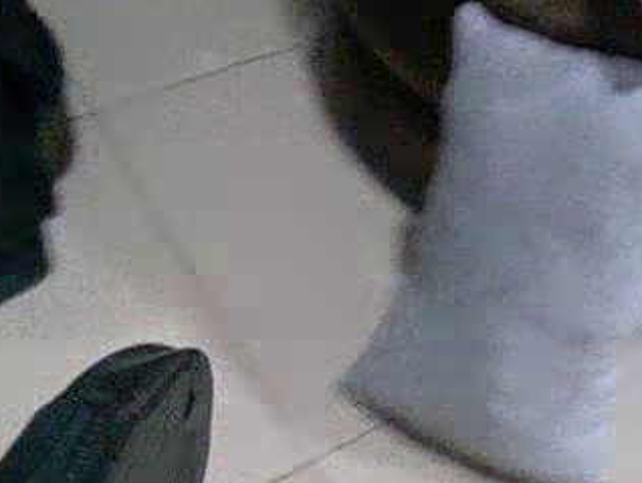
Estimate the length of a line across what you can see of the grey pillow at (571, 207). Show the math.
Physical size ≈ 39.4 cm
Opposite edges: (470, 461), (630, 63)
Size in the image = √((630 − 470)² + (461 − 63)²) = 429 px
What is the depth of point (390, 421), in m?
0.82
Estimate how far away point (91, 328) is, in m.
0.84
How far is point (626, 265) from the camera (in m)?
0.66
